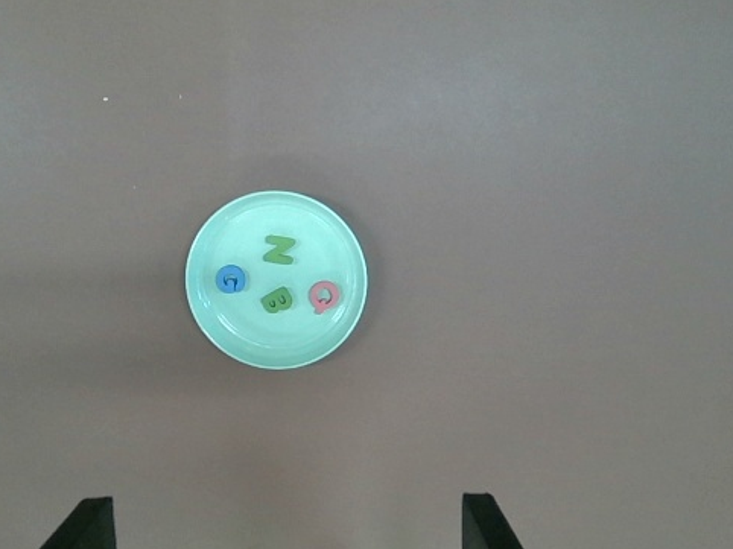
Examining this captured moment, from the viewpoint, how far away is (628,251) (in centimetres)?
67.5

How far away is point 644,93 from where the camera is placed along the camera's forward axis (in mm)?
646

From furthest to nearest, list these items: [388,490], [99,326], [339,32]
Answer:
1. [388,490]
2. [99,326]
3. [339,32]

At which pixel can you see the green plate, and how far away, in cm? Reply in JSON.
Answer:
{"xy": [280, 342], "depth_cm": 66.8}

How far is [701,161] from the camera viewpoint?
661mm

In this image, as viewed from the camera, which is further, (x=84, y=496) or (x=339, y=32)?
(x=84, y=496)

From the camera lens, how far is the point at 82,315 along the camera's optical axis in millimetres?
662

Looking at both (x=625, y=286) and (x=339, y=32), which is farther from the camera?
(x=625, y=286)

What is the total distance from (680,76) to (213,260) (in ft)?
1.76

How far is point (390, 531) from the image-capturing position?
0.72 meters

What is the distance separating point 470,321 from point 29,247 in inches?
20.12

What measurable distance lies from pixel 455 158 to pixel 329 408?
1.049 feet

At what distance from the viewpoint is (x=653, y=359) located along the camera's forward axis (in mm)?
698

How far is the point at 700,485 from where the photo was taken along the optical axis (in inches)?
28.72

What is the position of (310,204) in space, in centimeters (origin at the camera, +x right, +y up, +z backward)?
(-6.1, 7.5, -63.6)

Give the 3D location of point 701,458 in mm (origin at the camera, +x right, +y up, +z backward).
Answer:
(401, -222, -723)

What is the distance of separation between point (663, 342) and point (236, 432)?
510 millimetres

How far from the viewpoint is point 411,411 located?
0.70m
